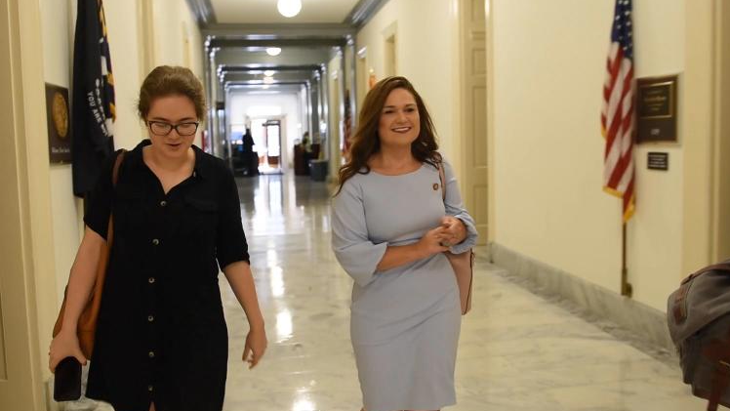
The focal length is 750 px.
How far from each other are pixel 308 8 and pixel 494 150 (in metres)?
8.17

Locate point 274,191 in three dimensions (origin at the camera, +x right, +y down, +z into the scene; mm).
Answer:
(-2276, -346, 19003)

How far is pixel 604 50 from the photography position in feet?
17.6

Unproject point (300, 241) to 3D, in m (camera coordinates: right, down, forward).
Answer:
(-0.83, 0.46, 9.67)

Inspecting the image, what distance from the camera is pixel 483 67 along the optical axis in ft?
29.0

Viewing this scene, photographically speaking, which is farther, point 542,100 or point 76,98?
point 542,100

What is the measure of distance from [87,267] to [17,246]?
164 centimetres

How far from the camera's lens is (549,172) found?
6.41 m

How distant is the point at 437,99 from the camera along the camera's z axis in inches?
398

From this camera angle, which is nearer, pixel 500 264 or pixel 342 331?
pixel 342 331

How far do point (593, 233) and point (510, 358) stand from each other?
59.7 inches

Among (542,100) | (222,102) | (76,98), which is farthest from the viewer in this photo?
(222,102)

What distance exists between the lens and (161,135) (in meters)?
2.10

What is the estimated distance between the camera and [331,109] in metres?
22.9

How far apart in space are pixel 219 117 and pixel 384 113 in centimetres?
2180

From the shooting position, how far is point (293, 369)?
449cm

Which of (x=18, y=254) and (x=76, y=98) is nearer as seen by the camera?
(x=18, y=254)

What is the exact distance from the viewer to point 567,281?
20.0ft

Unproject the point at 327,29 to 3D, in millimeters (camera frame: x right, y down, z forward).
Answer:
(-834, -3905, 16694)

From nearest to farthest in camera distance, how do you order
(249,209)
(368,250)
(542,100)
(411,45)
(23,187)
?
(368,250) → (23,187) → (542,100) → (411,45) → (249,209)

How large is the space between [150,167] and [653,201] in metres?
3.67

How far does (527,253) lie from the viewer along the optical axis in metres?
7.01

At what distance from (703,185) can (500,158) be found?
3.57 metres
